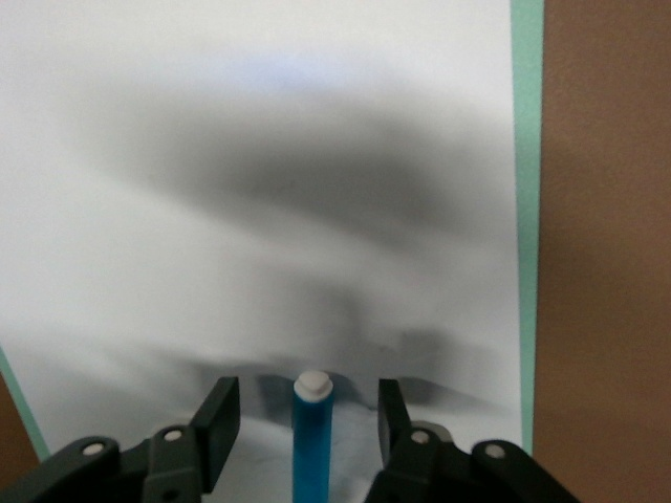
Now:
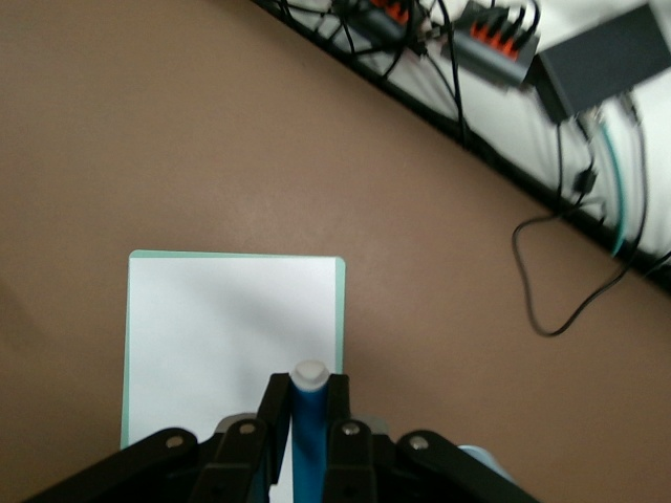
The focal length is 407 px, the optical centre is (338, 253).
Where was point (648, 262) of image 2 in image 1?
out of view
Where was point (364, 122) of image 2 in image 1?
out of view
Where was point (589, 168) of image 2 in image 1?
out of view
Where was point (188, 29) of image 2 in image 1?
out of view
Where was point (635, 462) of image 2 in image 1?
out of view
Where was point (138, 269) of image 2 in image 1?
out of view
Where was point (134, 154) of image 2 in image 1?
out of view
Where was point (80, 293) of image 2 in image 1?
out of view
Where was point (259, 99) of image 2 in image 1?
out of view
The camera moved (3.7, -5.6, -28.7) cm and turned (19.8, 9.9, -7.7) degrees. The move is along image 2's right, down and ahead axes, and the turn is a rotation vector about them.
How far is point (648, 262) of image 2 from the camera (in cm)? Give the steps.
Same point in image 1: out of view, so can't triangulate
Depth by eye: about 47.6 cm
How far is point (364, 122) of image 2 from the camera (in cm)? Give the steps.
Same point in image 1: out of view, so can't triangulate
Depth by eye: about 44.2 cm
